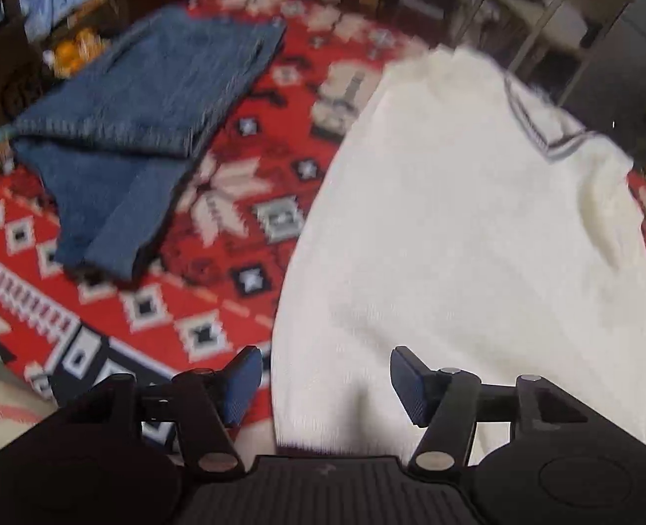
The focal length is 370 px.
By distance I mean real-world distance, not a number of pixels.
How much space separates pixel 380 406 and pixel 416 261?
0.360 ft

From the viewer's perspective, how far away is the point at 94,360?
19.8 centimetres

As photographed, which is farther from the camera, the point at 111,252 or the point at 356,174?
the point at 356,174

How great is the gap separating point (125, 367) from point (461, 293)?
0.239m

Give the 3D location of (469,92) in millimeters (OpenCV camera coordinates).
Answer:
(171, -200, 375)

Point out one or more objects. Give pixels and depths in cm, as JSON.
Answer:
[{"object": "white sweater", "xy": [466, 230], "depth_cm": 29.0}, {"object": "red rug", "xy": [230, 222], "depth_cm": 26.3}, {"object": "folded jeans", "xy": [139, 123], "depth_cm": 25.1}]

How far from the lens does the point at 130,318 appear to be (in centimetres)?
21.7

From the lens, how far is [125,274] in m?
0.203

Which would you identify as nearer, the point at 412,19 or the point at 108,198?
the point at 108,198

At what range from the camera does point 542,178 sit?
0.345m

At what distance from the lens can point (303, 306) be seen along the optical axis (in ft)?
0.779

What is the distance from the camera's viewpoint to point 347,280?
0.823 ft

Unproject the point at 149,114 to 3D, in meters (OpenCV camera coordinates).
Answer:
(-0.141, -0.121, 0.259)

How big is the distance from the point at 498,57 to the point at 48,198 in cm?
181.0

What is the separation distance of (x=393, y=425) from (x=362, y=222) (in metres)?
0.147

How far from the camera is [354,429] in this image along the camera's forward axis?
206mm

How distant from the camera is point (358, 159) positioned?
0.302 metres

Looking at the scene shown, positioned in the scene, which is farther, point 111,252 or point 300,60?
point 300,60
